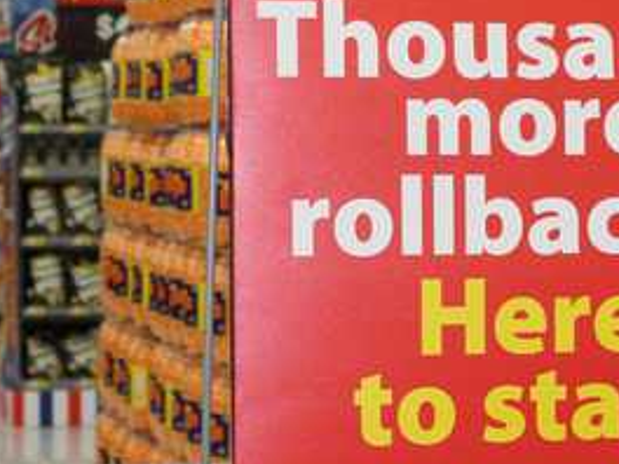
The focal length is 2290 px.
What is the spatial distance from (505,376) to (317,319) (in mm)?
161

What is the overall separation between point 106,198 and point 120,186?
0.97 feet

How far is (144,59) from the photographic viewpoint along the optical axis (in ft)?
21.8

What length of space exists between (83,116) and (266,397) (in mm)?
8604

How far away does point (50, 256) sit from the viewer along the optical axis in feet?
34.1

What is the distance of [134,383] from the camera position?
670cm

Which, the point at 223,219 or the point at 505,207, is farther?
the point at 223,219

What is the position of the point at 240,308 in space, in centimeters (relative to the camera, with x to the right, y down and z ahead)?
(-5, 6, 175)

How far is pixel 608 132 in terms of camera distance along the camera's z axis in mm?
1820

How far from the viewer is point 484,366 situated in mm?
1796

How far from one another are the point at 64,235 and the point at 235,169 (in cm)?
865

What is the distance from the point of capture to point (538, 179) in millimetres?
1802

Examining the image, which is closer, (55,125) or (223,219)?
(223,219)

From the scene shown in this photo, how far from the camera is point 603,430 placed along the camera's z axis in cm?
182

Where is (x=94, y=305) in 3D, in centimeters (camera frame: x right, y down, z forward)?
(-96, 33, 1035)

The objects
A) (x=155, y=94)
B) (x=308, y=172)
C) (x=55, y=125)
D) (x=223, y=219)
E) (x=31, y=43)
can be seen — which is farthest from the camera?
(x=31, y=43)

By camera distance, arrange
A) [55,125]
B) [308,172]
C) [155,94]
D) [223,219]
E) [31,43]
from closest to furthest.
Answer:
1. [308,172]
2. [223,219]
3. [155,94]
4. [55,125]
5. [31,43]

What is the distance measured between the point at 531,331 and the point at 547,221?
88mm

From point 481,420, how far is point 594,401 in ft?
0.31

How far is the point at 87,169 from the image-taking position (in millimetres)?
10381

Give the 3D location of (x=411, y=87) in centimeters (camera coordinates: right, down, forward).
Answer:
(8, -11, 178)

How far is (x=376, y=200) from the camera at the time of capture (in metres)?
1.77

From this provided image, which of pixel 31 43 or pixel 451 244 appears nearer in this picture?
pixel 451 244
